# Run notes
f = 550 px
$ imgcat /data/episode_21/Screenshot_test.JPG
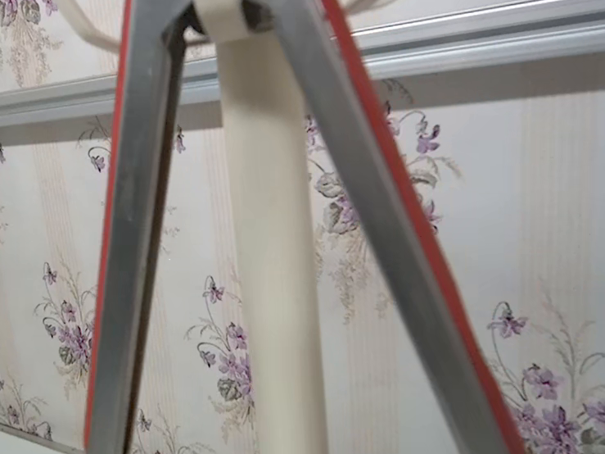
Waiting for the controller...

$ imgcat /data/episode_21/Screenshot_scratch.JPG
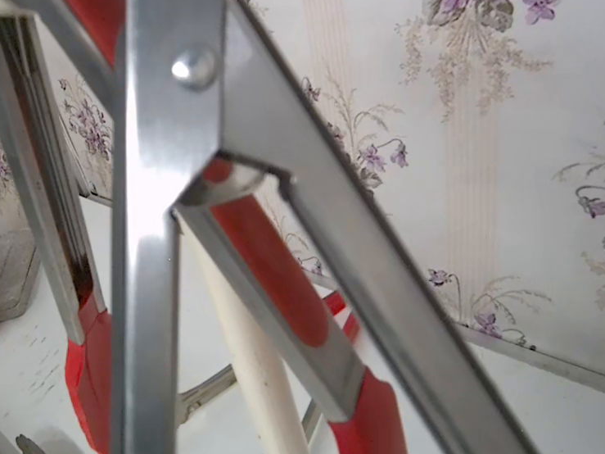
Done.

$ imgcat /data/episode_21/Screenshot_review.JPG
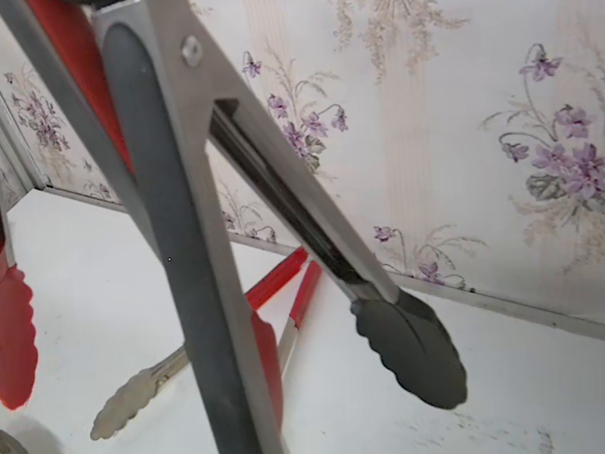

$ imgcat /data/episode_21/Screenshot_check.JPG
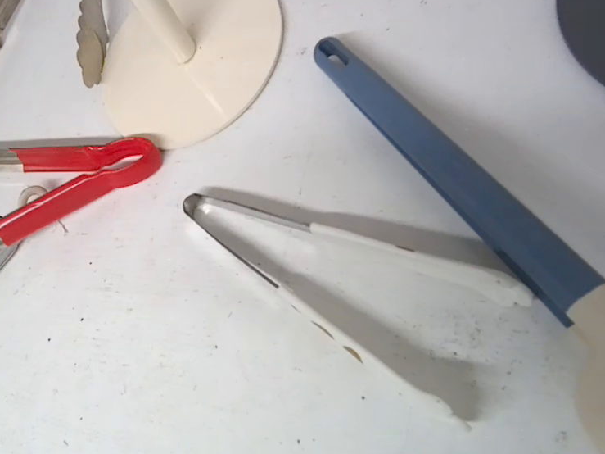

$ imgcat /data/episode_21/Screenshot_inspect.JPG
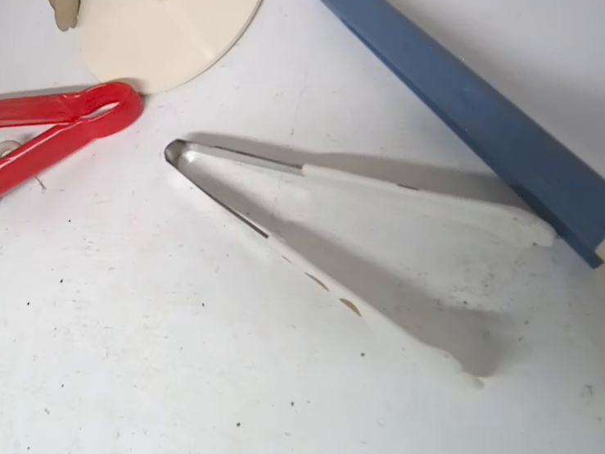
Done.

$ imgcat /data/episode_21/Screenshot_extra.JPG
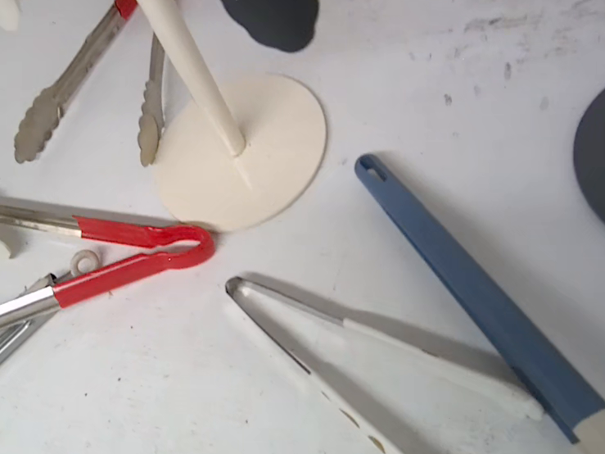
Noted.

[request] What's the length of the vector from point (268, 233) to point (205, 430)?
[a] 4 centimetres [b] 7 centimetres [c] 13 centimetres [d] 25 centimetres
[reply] [c] 13 centimetres
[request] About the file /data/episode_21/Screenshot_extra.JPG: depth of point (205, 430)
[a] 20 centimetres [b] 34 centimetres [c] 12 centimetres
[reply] [b] 34 centimetres
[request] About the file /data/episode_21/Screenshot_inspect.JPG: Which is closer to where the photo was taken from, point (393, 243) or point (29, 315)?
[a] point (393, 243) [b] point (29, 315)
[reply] [a] point (393, 243)
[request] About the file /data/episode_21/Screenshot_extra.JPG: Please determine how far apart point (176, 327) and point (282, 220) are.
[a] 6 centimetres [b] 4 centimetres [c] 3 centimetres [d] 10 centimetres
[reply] [d] 10 centimetres
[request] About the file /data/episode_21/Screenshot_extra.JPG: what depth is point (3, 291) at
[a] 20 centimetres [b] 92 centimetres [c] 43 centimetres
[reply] [c] 43 centimetres
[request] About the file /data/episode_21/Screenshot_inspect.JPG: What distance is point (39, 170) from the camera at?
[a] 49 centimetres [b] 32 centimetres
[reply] [b] 32 centimetres
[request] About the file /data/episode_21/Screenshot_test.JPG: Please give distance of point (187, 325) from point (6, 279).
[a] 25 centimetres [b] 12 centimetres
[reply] [a] 25 centimetres
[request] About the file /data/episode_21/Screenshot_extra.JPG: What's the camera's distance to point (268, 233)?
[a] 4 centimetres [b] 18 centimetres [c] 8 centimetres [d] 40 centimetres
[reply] [d] 40 centimetres
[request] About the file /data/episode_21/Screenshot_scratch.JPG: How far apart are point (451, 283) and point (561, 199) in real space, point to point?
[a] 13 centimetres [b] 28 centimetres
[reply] [a] 13 centimetres
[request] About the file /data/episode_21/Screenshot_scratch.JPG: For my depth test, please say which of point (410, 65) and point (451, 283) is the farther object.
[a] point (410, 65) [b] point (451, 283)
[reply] [b] point (451, 283)
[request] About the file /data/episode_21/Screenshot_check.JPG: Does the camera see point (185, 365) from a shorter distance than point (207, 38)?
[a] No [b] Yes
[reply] [b] Yes
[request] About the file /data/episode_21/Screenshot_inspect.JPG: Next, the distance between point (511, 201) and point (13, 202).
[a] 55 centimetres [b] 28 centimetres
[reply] [b] 28 centimetres
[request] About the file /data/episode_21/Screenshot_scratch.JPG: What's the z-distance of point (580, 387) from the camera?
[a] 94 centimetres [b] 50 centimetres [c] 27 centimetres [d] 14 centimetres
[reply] [b] 50 centimetres
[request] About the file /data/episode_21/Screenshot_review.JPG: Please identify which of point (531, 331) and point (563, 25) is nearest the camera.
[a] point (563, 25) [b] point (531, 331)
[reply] [a] point (563, 25)
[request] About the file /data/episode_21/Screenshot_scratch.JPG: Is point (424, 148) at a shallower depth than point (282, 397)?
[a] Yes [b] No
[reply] [b] No
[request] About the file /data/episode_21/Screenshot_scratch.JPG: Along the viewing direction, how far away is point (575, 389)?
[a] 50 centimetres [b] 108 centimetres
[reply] [a] 50 centimetres
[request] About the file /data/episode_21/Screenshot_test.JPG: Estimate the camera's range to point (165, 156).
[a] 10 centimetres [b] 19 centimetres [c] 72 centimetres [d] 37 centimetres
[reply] [a] 10 centimetres
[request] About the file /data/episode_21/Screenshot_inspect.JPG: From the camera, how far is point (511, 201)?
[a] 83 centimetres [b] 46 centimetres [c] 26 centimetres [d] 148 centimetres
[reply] [c] 26 centimetres
